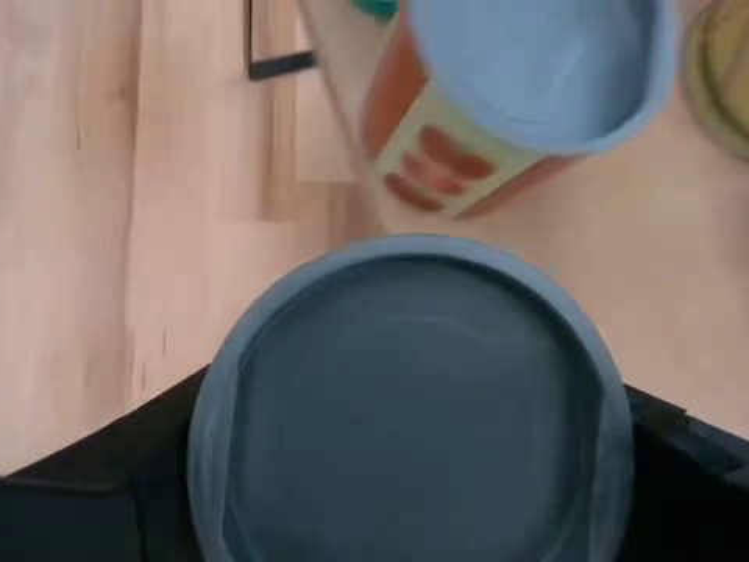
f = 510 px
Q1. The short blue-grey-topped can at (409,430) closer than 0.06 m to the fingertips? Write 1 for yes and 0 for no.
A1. 1

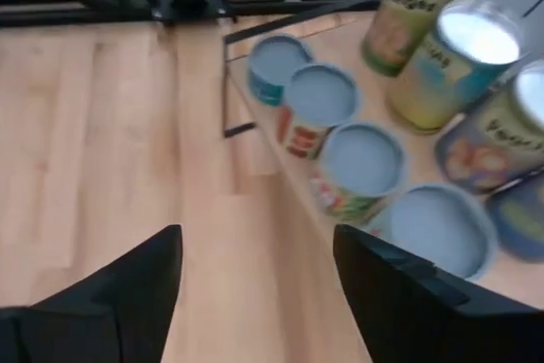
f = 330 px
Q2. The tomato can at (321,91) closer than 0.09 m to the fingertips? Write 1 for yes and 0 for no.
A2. 0

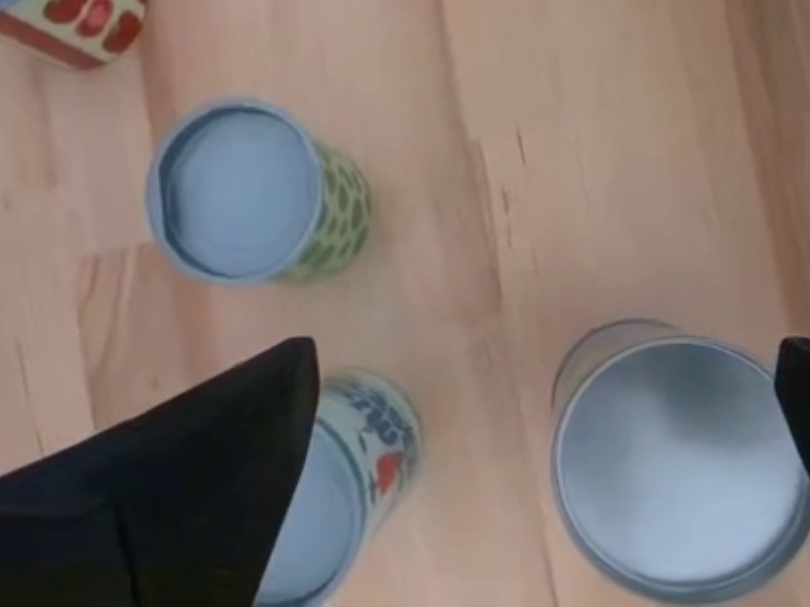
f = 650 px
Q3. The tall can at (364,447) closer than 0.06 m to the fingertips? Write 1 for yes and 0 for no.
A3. 0

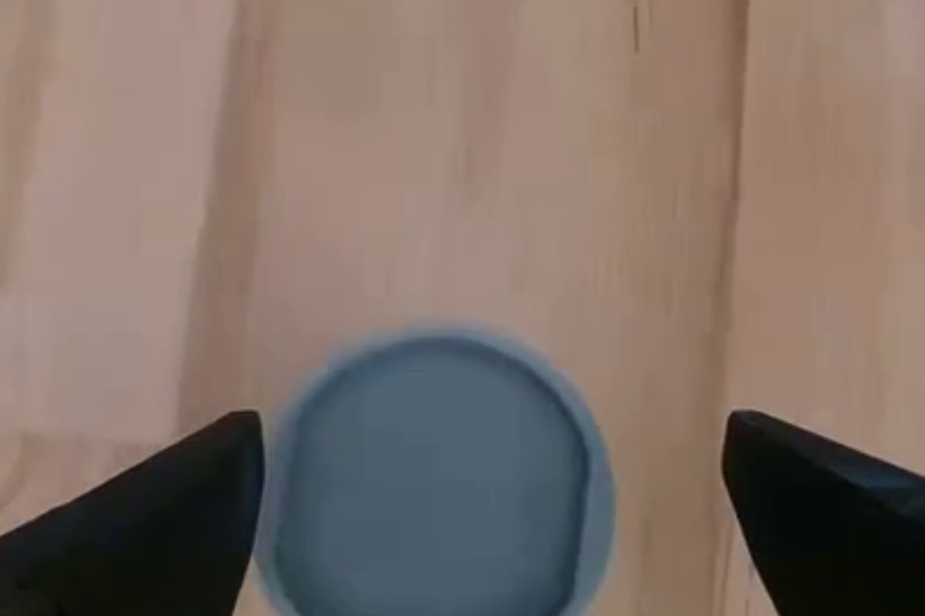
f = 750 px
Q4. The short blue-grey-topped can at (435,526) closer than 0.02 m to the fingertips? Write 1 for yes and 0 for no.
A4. 0

